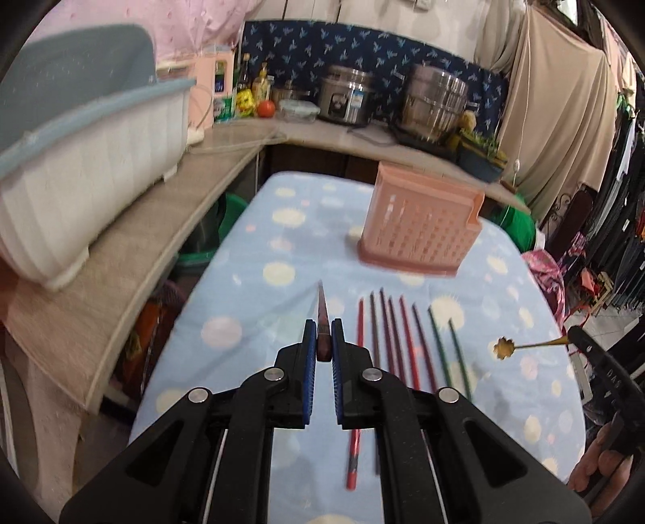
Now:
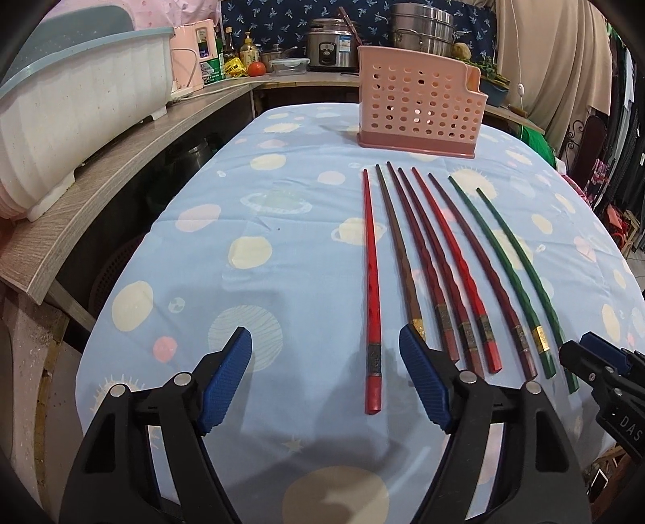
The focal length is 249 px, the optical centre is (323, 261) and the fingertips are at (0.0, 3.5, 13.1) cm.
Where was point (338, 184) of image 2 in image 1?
[339, 315]
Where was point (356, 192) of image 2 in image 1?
[352, 326]
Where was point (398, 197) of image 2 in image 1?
[384, 333]
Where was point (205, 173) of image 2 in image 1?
[221, 272]
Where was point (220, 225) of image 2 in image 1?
[243, 349]
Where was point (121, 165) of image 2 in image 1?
[145, 271]
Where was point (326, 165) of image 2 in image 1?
[330, 288]
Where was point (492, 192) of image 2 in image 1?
[461, 320]
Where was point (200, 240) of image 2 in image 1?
[226, 361]
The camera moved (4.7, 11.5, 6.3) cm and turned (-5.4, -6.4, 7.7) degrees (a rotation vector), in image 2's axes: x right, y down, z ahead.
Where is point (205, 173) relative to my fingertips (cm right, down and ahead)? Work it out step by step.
In image 1: (221, 272)
Lens distortion: too large to triangulate
Depth: about 28.2 cm
Right of the camera: about -15.2 cm
Down from the camera: about -11.4 cm
Offset = (right, down, depth) - fingertips = (-15.2, -11.4, 28.2) - (0.0, 3.5, 13.1) = (-15.2, -14.9, 15.1) cm
Would closing now pinch that exact spot? no
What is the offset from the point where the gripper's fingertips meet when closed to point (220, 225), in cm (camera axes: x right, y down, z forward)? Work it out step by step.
In image 1: (243, 349)
Lens distortion: too large to triangulate
Depth: about 21.1 cm
Right of the camera: about -9.4 cm
Down from the camera: about -3.3 cm
Offset = (right, down, depth) - fingertips = (-9.4, -3.3, 21.1) - (0.0, 3.5, 13.1) = (-9.4, -6.8, 8.0) cm
Would closing now pinch that exact spot? no
